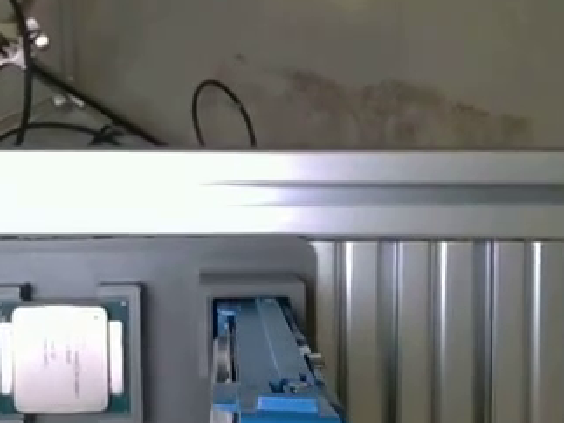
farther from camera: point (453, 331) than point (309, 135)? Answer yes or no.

no

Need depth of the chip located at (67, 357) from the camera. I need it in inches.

about 10.3 inches

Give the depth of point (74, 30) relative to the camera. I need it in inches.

about 42.6 inches

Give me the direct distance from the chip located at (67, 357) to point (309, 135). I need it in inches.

about 35.2 inches

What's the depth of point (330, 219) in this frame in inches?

about 11.5 inches

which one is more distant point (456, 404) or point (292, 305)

point (456, 404)

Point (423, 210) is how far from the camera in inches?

about 11.6 inches

